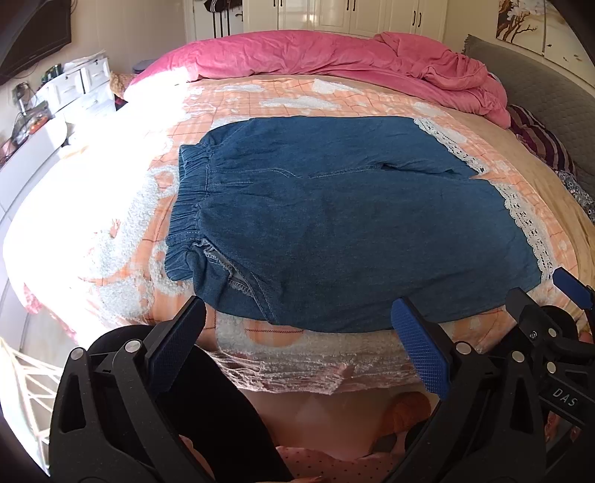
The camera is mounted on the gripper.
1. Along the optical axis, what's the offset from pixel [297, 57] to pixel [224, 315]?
-49.9 centimetres
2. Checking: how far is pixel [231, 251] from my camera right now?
17.0 centimetres
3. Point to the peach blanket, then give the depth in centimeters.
[283, 97], 48.5 centimetres
